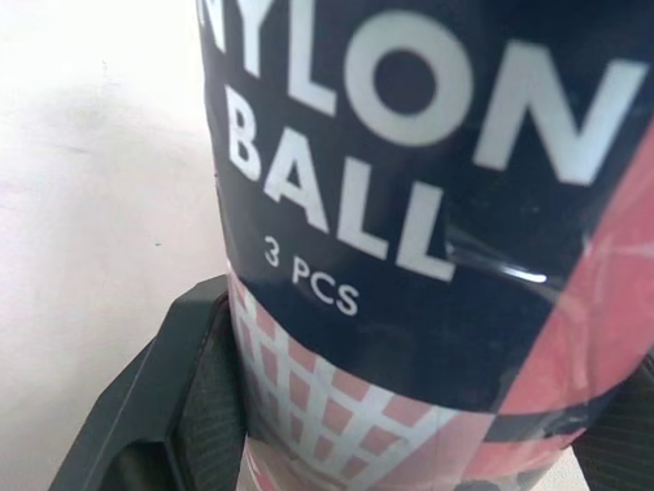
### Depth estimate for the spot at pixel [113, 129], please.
6.4 inches

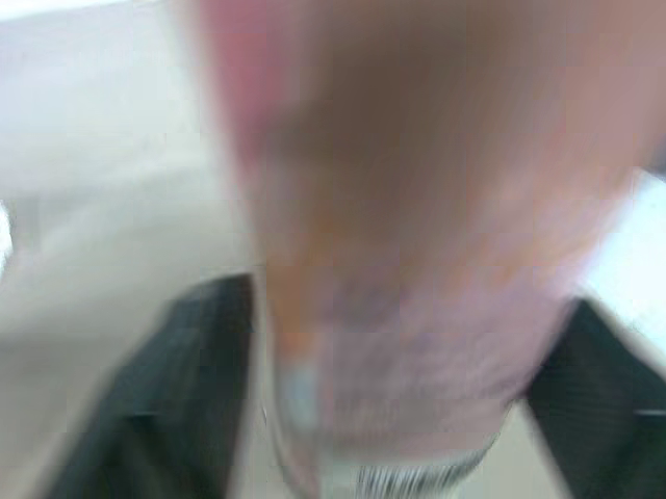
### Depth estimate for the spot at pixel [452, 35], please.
3.3 inches

